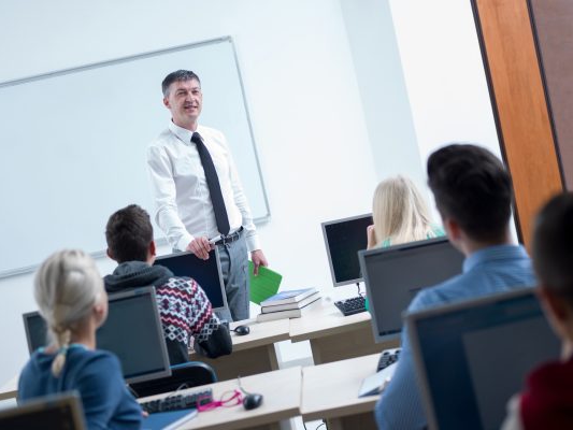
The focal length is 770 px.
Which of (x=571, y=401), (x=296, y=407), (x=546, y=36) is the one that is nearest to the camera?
(x=571, y=401)

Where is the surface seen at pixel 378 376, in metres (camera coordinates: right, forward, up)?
(0.29, 2.38, -0.50)

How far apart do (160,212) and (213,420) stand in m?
1.97

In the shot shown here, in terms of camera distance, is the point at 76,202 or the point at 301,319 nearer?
the point at 301,319

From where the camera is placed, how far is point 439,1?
15.5 ft

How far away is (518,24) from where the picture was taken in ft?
15.0

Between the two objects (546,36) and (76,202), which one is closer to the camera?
(546,36)

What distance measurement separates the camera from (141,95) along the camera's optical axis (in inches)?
216

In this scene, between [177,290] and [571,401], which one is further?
[177,290]

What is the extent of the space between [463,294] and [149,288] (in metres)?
1.31

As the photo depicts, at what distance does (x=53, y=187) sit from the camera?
546 cm

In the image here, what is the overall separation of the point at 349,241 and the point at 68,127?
103 inches

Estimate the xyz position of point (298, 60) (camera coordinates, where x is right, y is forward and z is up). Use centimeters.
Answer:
(9, 561, 112)

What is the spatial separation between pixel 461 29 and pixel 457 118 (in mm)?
545

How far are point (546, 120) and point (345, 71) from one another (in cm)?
158

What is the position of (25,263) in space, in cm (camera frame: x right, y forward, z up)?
(-186, 547, -35)

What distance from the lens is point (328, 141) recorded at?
18.6 feet

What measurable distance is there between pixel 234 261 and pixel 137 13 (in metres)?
2.28

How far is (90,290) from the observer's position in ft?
6.73

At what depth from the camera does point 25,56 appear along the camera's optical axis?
216 inches

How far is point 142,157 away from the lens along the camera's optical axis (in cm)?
551

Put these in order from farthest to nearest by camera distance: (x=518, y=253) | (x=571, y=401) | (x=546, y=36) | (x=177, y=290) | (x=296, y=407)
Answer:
1. (x=546, y=36)
2. (x=177, y=290)
3. (x=296, y=407)
4. (x=518, y=253)
5. (x=571, y=401)

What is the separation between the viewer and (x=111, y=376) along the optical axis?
1.95 meters
